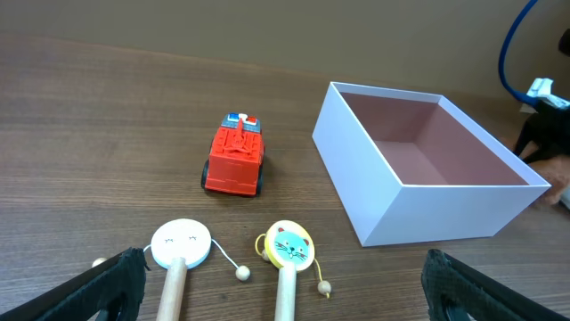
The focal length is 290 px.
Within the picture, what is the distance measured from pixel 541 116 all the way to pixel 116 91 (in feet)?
1.99

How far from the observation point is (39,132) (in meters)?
0.33

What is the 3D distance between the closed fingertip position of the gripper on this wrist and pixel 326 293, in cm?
17.6

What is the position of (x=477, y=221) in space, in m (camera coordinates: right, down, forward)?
(0.214, 0.067, 0.319)

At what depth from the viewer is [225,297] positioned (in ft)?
0.76

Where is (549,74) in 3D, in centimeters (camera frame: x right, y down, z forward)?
(70.1, -23.1, 76.0)

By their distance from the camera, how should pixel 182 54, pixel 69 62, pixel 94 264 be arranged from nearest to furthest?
pixel 94 264 → pixel 69 62 → pixel 182 54

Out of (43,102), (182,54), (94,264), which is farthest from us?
(182,54)

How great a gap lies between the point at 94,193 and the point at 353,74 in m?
0.56

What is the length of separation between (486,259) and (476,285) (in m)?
0.33

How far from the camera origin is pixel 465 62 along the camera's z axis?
2.279 ft

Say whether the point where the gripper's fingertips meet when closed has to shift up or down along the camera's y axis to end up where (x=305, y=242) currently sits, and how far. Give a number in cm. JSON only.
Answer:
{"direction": "down", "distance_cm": 4.3}

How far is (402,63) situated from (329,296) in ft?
1.93

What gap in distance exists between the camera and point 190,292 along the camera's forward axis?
0.23m

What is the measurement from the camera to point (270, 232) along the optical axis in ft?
0.88

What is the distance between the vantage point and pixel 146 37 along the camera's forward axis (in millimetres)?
533

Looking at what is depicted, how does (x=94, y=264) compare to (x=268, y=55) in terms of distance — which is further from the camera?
(x=268, y=55)

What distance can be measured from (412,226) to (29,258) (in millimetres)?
337

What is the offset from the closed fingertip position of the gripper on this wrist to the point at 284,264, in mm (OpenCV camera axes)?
(0, 55, 154)

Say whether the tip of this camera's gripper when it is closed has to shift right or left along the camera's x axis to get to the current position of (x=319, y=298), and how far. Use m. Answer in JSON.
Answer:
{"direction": "right", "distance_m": 0.030}

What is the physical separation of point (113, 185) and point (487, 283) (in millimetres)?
318

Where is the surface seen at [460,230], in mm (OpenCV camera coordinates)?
(198, 78, 326)

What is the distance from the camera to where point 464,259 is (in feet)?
1.05

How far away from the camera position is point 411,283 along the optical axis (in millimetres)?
281

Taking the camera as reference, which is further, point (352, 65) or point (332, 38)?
point (352, 65)

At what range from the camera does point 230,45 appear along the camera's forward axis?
1.875ft

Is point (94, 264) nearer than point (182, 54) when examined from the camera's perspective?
Yes
